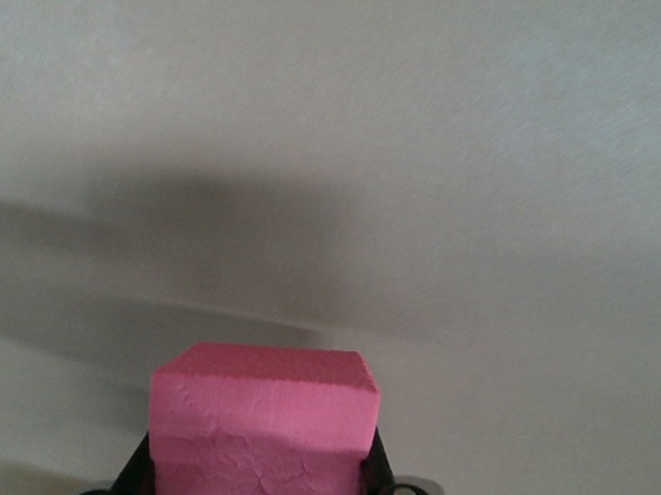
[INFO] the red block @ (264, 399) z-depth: 13.2 cm
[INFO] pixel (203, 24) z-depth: 19.8 cm
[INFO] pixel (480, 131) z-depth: 20.1 cm
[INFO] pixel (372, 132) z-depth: 20.2 cm
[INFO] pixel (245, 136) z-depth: 20.4 cm
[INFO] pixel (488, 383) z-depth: 21.9 cm
